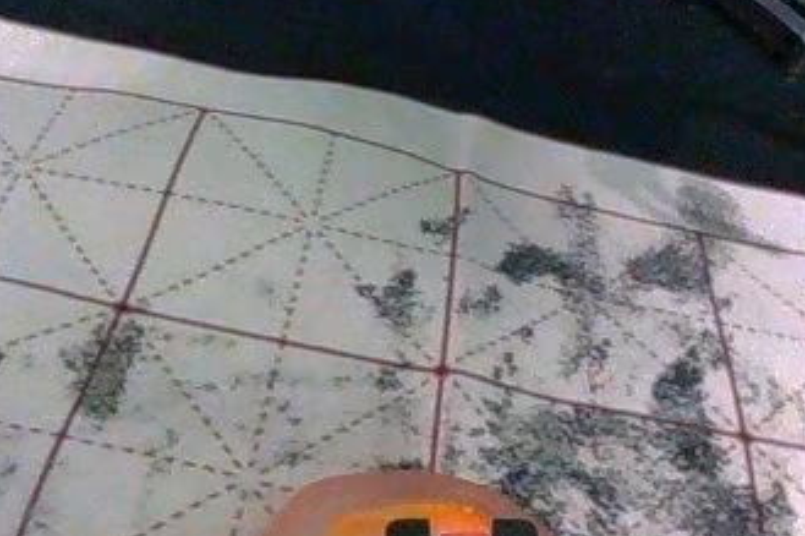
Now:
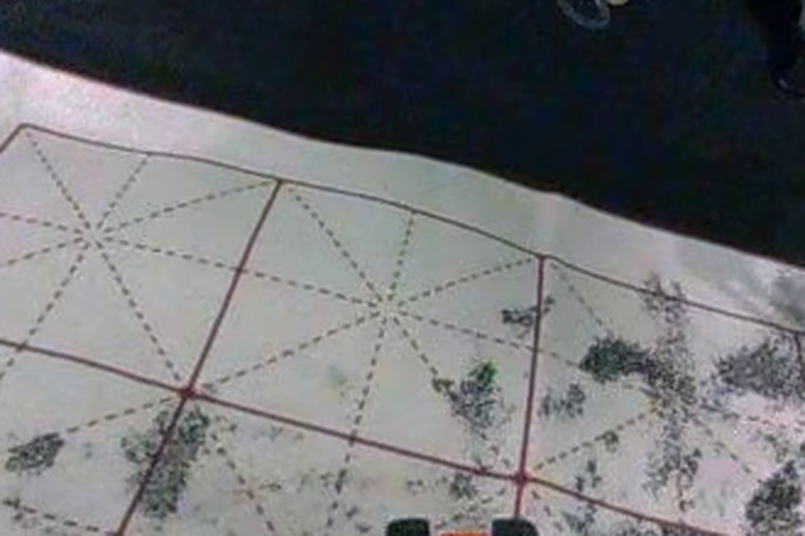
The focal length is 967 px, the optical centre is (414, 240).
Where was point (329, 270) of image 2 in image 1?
[254, 190]
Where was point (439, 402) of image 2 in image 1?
[363, 306]
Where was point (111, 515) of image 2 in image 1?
[54, 417]
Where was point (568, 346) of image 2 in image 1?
[485, 251]
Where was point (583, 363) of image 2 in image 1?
[499, 266]
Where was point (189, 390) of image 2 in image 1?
[123, 304]
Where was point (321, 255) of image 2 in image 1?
[246, 177]
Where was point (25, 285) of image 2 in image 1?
out of view
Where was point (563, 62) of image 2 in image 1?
out of view
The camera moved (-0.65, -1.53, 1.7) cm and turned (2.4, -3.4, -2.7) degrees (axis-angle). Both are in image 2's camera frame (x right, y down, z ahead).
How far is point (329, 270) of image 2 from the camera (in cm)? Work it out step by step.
In image 1: (254, 190)
Lens distortion: small
Corrected for the turn = (254, 190) rotated by (-2.4, 3.4, 2.7) degrees = (314, 225)
Shift in y = 225 − 270 = -45 px
Pixels from centre = 225 − 240 = -15 px
Depth = (focal length × move down − pixels from centre × move ahead) / shift = (967 × (-1.53) − (-15) × 1.7) / (-45) = (-1479.51 − (-25.5)) / (-45) = -1454.01 / (-45) = 32.3 cm
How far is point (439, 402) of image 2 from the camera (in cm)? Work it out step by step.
In image 1: (363, 306)
Lens distortion: small
Corrected for the turn = (363, 306) rotated by (-2.4, 3.4, 2.7) degrees = (416, 346)
Shift in y = 346 − 402 = -56 px
Pixels from centre = 346 − 240 = 106 px
Depth = (focal length × move down − pixels from centre × move ahead) / shift = (967 × (-1.53) − 106 × 1.7) / (-56) = (-1479.51 − 180.2) / (-56) = -1659.71 / (-56) = 29.6 cm
